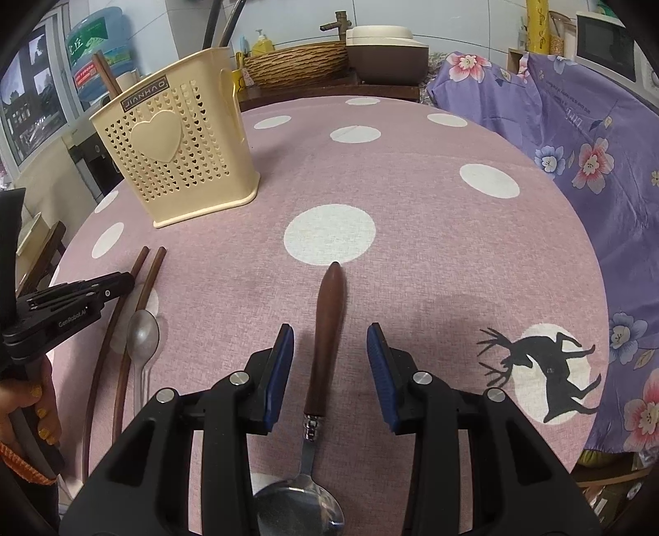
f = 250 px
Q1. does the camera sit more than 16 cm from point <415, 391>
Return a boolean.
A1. False

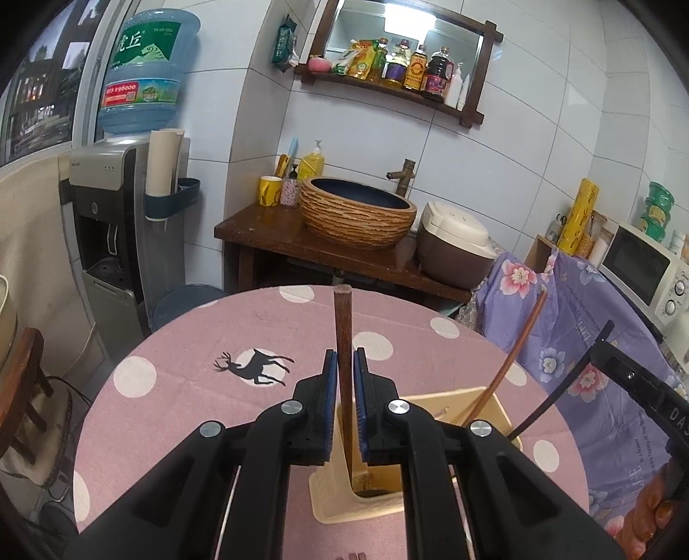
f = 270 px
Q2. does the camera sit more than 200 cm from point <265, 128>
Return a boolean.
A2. False

